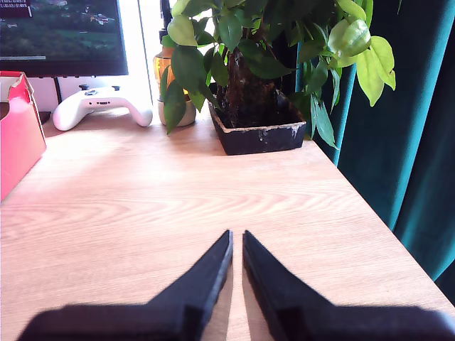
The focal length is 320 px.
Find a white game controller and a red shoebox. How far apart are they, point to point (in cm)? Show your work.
White game controller: at (99, 107), depth ≈ 54.6 cm
Red shoebox: at (17, 134), depth ≈ 38.8 cm
Difference in the image plane ≈ 7.2 cm
Depth difference = 54.6 - 38.8 = 15.8 cm
Total distance = sqrt(difference in the image plane^2 + depth difference^2) = sqrt(7.2^2 + 15.8^2) = 17.4 cm
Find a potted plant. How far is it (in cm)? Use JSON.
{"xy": [248, 86], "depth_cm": 48.8}
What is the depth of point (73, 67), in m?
0.407
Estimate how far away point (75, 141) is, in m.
0.498
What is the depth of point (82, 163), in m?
0.443
